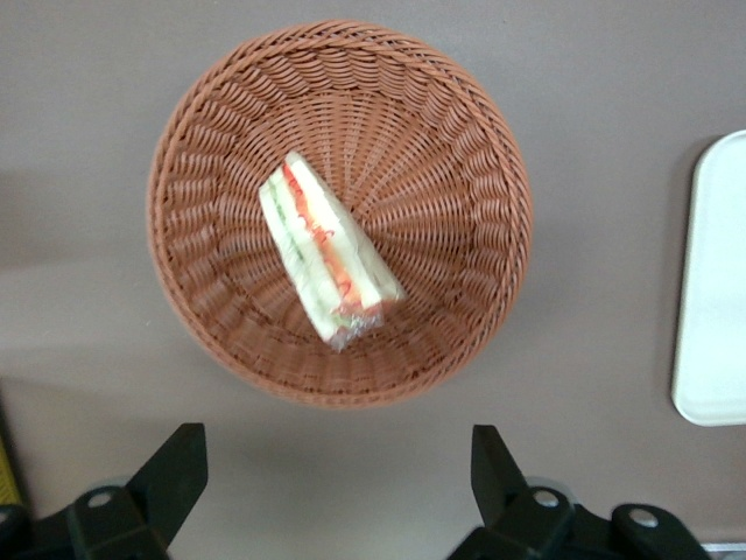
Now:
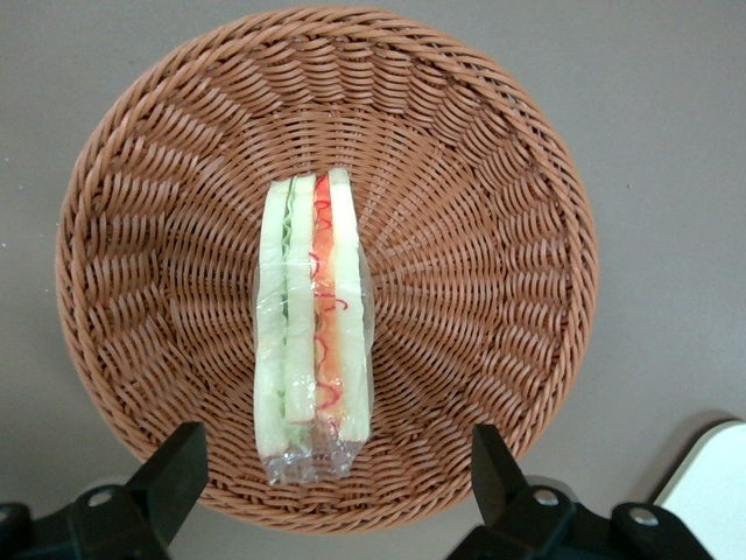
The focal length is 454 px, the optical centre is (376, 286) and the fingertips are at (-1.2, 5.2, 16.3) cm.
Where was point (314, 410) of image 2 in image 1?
[341, 300]
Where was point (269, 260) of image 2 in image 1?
[278, 234]
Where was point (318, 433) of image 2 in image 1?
[350, 311]
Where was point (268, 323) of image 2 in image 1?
[294, 268]
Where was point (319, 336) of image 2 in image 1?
[326, 259]
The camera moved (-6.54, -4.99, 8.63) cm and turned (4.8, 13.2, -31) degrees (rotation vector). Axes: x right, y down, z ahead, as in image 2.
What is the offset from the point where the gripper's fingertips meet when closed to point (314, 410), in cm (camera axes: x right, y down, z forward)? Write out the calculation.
In image 1: (341, 300)
Lens distortion: small
With the camera's turn undone = (341, 300) rotated by (-4.8, -13.2, 31) degrees = (224, 288)
Parallax in y = 288 - 410 = -122 px
Pixels from centre = 288 - 286 = 2 px
Depth = (focal length * move down - pixels from centre * move ahead) / parallax = (454 * (-4.99) - 2 * 8.63) / (-122) = (-2265.46 - 17.26) / (-122) = -2282.72 / (-122) = 18.7 cm
Right of the camera = (x - centre x) * depth / focal length = (314 - 376) * 18.7 / 454 = -2.6 cm
Down from the camera = (y - centre y) * depth / focal length = (410 - 286) * 18.7 / 454 = 5.1 cm
From the fingertips = (right, down, depth) - fingertips = (-2.6, 5.1, 18.7) - (-1.2, 5.2, 16.3) = (-1.4, -0.1, 2.4) cm
Would closing now pinch that exact spot? no
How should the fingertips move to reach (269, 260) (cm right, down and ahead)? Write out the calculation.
In image 1: (278, 234)
Lens distortion: small
With the camera's turn undone = (278, 234) rotated by (-4.8, -13.2, 31) degrees = (202, 194)
Parallax in x = 202 - 269 = -67 px
Pixels from centre = 202 - 376 = -174 px
Depth = (focal length * move right - pixels from centre * move ahead) / parallax = (454 * (-6.54) - (-174) * 8.63) / (-67) = (-2969.16 - (-1501.62)) / (-67) = -1467.54 / (-67) = 21.9 cm
Right of the camera = (x - centre x) * depth / focal length = (269 - 376) * 21.9 / 454 = -5.2 cm
Down from the camera = (y - centre y) * depth / focal length = (260 - 286) * 21.9 / 454 = -1.3 cm
From the fingertips = (right, down, depth) - fingertips = (-5.2, -1.3, 21.9) - (-1.2, 5.2, 16.3) = (-4.0, -6.5, 5.6) cm
Would closing now pinch that exact spot? no
